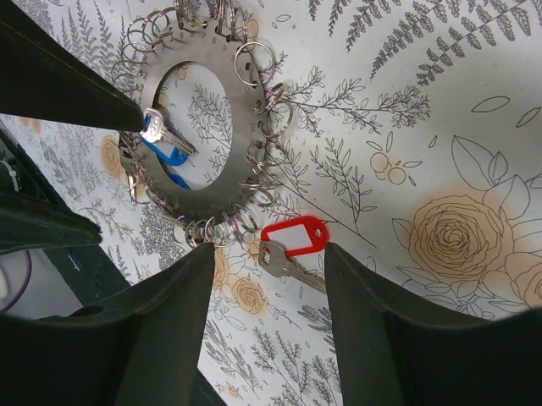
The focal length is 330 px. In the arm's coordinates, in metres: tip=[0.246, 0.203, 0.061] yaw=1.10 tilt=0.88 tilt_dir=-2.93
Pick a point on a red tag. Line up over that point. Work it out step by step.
Red tag: pixel (306, 232)
Where the gripper would land: (319, 225)
Offset right in the picture ≈ -0.008 m
Offset up in the picture ≈ -0.005 m
Picture right, in the arm's axes = (cos(yaw), sin(yaw)) = (cos(1.10), sin(1.10)) = (0.454, 0.891)
Picture up, in the arm's axes = (-sin(yaw), cos(yaw)) = (-0.891, 0.454)
Move = offset right × picture right + offset up × picture up = -0.008 × (0.454, 0.891) + (-0.005) × (-0.891, 0.454) = (0.001, -0.009) m
Goal = tip + move = (0.246, 0.203) + (0.001, -0.009) = (0.247, 0.194) m
Length of the move = √(0.001² + (-0.009)²) = 0.009 m
Lined up already (within 0.02 m)? 0.009 < 0.02, so yes
